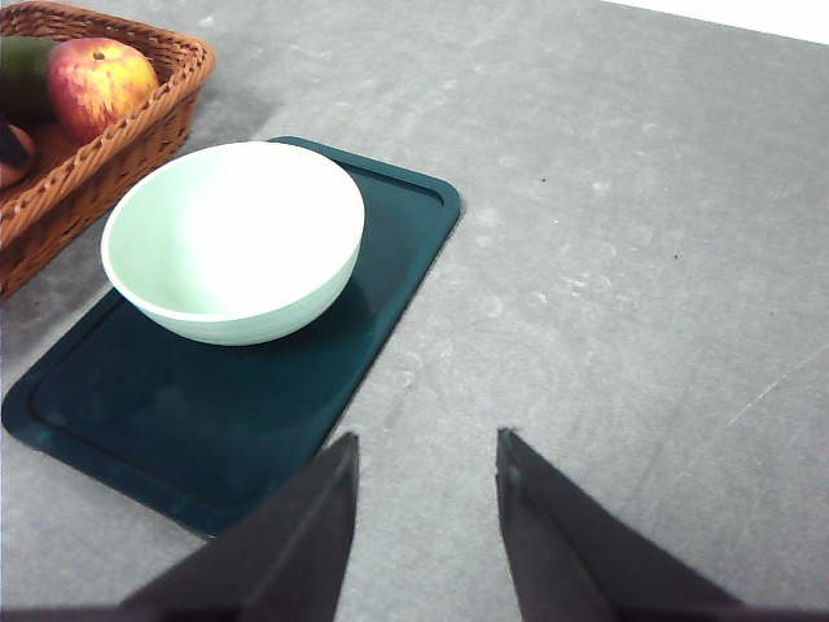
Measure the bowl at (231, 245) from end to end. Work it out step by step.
Real size ≈ 12.6 cm
Edge pixels: (101, 242), (359, 242)
Size in the image = 359 - 101 = 258 px
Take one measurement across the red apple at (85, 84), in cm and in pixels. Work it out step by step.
Real size ≈ 6.4 cm
Edge pixels: (54, 106), (136, 50)
Size in the image = sqrt((136 - 54)^2 + (106 - 50)^2) = 99 px
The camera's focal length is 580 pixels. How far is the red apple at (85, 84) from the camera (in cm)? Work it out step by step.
Distance = focal length * real size / size in the image = 580 * 6.4 / 99 = 37.5 cm
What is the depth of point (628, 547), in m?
0.079
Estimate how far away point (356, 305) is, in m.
0.350
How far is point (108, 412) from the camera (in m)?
0.306
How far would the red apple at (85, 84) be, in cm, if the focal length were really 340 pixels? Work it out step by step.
Distance = focal length * real size / size in the image = 340 * 6.4 / 99 = 22.0 cm
